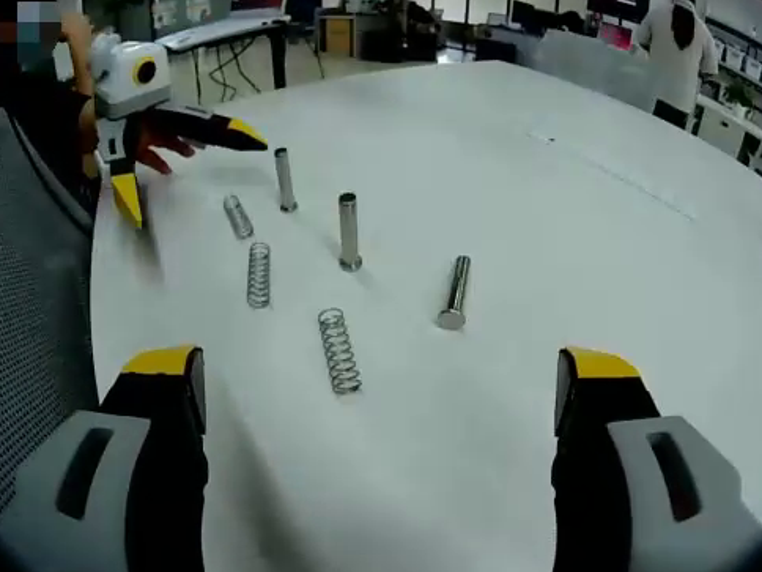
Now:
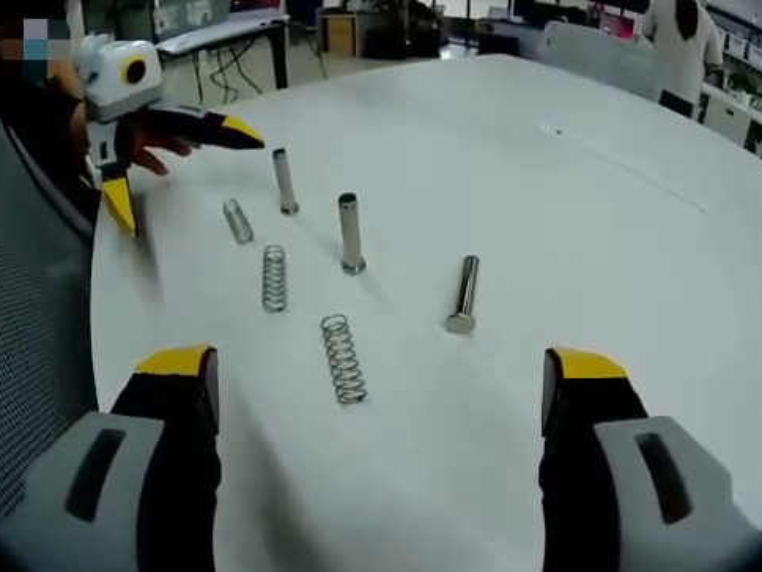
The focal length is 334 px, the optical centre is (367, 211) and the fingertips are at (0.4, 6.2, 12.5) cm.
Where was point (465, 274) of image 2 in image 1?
[456, 273]
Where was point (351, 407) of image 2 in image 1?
[346, 397]
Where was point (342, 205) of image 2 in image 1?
[342, 204]
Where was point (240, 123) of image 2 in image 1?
[244, 126]
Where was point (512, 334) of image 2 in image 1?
[502, 334]
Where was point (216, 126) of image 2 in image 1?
[221, 128]
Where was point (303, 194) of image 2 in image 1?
[301, 192]
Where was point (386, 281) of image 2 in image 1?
[383, 278]
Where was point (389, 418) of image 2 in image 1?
[383, 411]
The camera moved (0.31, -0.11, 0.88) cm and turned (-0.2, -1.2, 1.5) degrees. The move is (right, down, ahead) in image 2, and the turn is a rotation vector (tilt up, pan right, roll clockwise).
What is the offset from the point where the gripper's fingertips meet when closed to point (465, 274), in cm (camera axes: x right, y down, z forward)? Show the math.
Same point in image 1: (456, 273)
Lens distortion: small
With the camera's turn undone = (456, 273) rotated by (0.2, 1.2, -1.5) degrees = (465, 270)
Shift in y = 270 - 274 = -4 px, too small to triangulate
Estimated depth ≈ 21.5 cm
Right of the camera ≈ 6.6 cm
Down from the camera ≈ 4.2 cm
Offset = (right, down, depth) - fingertips = (6.6, 4.2, 21.5) - (0.4, 6.2, 12.5) = (6.2, -2.0, 9.0) cm
Would closing now pinch that exact spot? no
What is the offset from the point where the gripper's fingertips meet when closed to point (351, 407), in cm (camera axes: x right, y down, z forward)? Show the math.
Same point in image 1: (346, 397)
Lens distortion: too large to triangulate
Estimated depth ≈ 15.0 cm
Right of the camera ≈ -0.8 cm
Down from the camera ≈ 10.1 cm
Offset = (right, down, depth) - fingertips = (-0.8, 10.1, 15.0) - (0.4, 6.2, 12.5) = (-1.2, 3.9, 2.5) cm
Would closing now pinch that exact spot? no
